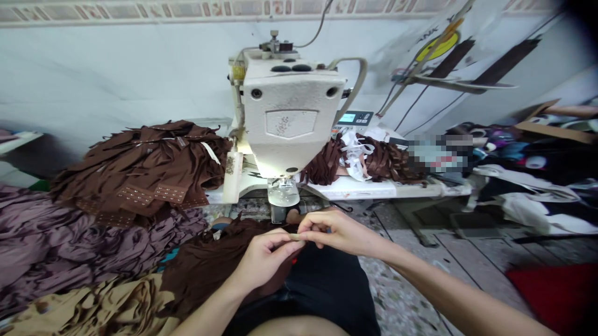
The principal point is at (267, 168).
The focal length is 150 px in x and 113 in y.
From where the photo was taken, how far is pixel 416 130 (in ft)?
3.02

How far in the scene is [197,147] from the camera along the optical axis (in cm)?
45.7

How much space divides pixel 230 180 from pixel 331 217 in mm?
186

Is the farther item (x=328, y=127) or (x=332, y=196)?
(x=332, y=196)

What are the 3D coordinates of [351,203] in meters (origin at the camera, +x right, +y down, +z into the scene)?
(0.674, 0.370, 1.179)

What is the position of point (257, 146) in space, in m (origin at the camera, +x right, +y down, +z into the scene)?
(-0.011, -0.033, 0.167)

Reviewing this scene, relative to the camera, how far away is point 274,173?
0.23m

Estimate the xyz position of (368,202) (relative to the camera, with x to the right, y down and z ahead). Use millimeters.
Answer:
(683, 309, 1000)

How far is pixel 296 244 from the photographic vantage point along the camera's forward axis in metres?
0.27

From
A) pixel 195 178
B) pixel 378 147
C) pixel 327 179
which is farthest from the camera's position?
pixel 378 147

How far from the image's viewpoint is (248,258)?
0.821 feet

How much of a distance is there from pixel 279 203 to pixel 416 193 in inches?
18.95

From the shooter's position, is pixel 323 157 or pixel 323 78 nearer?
pixel 323 78

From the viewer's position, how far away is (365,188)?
18.49 inches

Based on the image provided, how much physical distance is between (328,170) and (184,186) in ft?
1.39

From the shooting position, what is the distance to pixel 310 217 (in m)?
0.27

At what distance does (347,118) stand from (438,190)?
0.45m

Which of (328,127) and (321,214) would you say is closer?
(328,127)

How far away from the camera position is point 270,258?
25.2 centimetres

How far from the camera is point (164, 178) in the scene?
369mm

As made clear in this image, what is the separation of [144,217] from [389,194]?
0.72 meters

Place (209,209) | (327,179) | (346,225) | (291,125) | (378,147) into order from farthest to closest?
(209,209)
(378,147)
(327,179)
(346,225)
(291,125)

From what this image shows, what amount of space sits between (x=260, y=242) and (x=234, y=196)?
14.6 centimetres
